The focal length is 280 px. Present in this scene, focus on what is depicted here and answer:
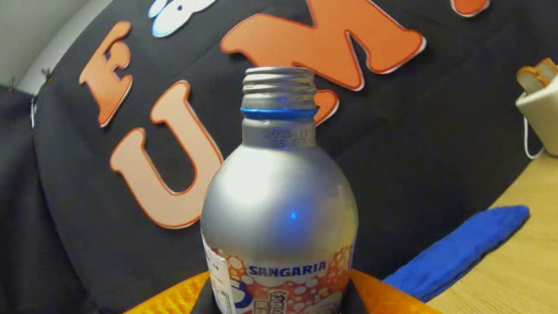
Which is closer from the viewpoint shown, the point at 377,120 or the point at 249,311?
the point at 249,311

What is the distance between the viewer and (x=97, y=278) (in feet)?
1.715

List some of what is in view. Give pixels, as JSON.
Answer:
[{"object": "silver water bottle", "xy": [280, 210]}]

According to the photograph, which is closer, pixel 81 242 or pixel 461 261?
pixel 461 261

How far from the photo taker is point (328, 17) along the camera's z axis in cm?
48.7

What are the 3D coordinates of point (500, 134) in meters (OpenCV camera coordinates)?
(0.472, -0.053, 0.433)

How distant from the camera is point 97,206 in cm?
56.1

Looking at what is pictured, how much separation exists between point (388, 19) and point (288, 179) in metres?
0.552

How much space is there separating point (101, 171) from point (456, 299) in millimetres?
784

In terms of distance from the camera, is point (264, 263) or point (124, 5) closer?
point (264, 263)

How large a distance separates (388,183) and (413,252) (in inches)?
6.34

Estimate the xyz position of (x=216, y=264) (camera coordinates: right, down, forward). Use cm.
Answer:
(-2.5, 4.8, 9.7)

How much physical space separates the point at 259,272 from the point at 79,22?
1.871 meters

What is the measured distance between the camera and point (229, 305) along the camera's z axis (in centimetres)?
10.0

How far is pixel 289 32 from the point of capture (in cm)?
49.9

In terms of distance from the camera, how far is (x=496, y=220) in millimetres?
351

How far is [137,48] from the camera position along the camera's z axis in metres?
0.604

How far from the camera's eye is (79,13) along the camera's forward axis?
1.158 metres
